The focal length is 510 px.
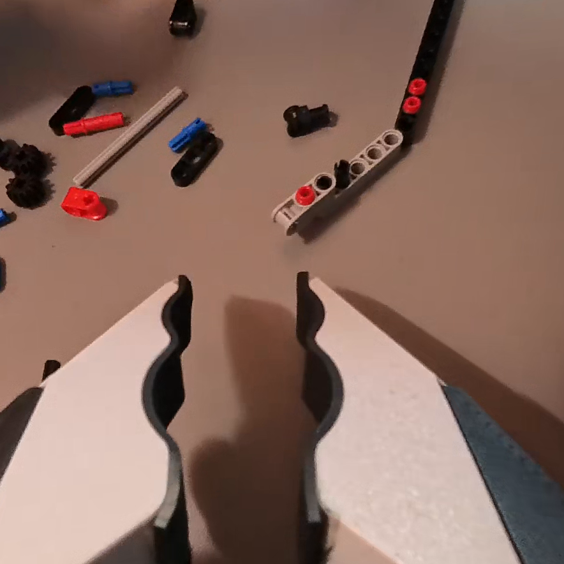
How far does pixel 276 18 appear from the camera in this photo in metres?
0.225

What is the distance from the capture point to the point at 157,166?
0.198m

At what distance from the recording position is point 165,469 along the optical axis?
0.073m

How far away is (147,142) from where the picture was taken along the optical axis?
7.98 inches

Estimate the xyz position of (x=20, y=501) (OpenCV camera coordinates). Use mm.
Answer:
(-37, 31, 67)

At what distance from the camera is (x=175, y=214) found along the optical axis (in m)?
0.188

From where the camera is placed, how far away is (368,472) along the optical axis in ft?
0.247

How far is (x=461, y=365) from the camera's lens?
0.159 meters

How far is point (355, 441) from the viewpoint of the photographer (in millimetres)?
81

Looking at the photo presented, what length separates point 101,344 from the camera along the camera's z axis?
10.1cm
